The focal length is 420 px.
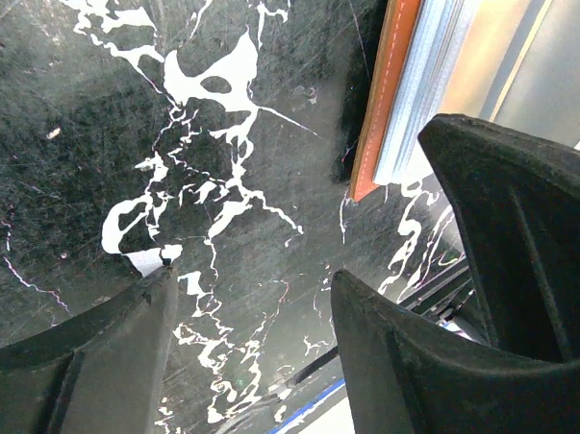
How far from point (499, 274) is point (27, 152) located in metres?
0.133

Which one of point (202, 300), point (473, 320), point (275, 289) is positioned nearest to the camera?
point (202, 300)

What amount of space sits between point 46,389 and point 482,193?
0.120 m

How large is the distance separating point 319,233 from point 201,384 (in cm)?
10.5

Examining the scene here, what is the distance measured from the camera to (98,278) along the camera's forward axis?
0.127 metres

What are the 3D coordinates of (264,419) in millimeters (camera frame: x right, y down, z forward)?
(-21, 162, 328)

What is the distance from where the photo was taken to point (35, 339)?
0.079 meters

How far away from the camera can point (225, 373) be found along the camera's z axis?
22.8 cm

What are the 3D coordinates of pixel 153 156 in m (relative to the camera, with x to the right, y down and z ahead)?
(-0.038, -0.017, 0.113)

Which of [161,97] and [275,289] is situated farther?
[275,289]

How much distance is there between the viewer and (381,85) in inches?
5.69

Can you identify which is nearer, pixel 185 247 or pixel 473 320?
pixel 185 247

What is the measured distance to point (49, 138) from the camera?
92mm

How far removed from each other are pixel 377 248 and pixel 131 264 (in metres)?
0.154

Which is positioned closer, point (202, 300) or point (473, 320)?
point (202, 300)

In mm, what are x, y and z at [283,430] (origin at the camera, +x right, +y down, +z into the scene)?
(-7, 196, 376)

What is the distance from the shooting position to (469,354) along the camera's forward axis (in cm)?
7.4

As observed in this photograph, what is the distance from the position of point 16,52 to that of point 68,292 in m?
0.073

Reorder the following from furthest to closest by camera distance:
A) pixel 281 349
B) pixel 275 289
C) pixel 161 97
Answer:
1. pixel 281 349
2. pixel 275 289
3. pixel 161 97

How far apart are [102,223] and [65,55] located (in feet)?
0.158

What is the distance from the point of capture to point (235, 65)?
112 millimetres

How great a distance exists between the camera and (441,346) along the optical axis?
80 mm

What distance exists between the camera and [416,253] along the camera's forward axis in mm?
297
